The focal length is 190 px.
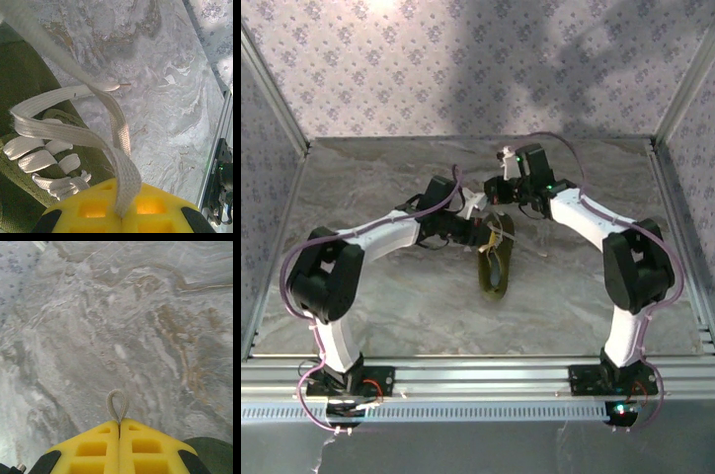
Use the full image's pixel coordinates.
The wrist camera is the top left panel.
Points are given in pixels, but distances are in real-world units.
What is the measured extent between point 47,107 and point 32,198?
60 mm

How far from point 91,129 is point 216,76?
553mm

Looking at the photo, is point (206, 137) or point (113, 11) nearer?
point (113, 11)

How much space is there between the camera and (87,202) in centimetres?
7.0

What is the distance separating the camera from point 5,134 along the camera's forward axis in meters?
0.12

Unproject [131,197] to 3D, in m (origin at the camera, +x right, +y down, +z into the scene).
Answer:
(0.005, 0.029, 0.068)

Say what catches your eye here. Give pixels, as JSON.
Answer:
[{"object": "flat lace strand", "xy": [121, 145]}]

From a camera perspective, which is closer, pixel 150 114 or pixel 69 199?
pixel 69 199

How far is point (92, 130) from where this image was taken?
0.719 feet

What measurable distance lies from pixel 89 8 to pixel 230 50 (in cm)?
48.0

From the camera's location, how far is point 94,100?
22.9 centimetres

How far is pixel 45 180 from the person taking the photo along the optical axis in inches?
4.28

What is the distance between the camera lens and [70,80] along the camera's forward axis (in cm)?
21.0

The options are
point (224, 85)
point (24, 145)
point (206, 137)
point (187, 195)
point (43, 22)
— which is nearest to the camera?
point (24, 145)

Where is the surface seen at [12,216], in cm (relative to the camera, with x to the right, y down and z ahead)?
(-6.2, 6.0, 11.3)

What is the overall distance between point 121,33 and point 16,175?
0.799ft

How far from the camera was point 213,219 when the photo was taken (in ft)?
1.25

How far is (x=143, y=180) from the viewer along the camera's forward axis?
0.868 feet
